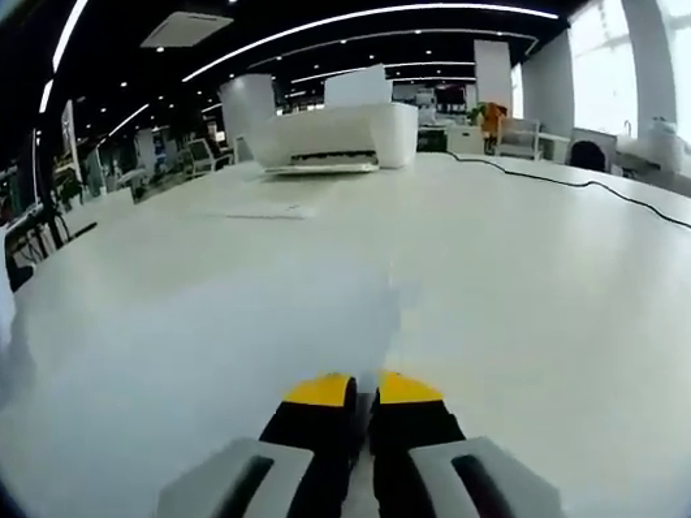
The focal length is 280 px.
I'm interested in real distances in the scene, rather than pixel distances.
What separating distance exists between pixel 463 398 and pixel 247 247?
25.0 cm

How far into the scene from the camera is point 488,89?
3.810m

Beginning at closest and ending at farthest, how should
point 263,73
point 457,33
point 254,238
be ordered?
point 254,238 → point 457,33 → point 263,73

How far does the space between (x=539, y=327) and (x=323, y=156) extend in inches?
25.09

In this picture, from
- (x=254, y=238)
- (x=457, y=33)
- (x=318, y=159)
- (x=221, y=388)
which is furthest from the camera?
(x=457, y=33)

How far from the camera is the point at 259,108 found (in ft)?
17.499

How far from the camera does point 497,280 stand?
0.180 m

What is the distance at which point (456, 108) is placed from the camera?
4.964 metres

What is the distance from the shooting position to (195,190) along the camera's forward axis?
0.682m

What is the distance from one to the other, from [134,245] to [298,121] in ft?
1.440

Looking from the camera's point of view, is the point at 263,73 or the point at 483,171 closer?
the point at 483,171

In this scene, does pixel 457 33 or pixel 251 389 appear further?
pixel 457 33

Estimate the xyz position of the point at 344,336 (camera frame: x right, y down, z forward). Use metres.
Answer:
(-0.001, 0.045, 0.154)

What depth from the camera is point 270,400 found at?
0.387 feet

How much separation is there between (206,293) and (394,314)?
0.155 metres

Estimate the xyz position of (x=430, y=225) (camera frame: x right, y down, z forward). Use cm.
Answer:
(9.0, -3.5, 28.2)

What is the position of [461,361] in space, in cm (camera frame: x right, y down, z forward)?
(5.9, 5.3, 12.5)

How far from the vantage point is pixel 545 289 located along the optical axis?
0.160 meters

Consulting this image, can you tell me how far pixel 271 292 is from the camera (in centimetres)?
20.3

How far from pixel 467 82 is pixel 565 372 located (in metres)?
6.491

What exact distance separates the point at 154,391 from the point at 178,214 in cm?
45.0

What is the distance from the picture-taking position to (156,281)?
0.774 ft

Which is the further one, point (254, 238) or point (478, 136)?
point (478, 136)
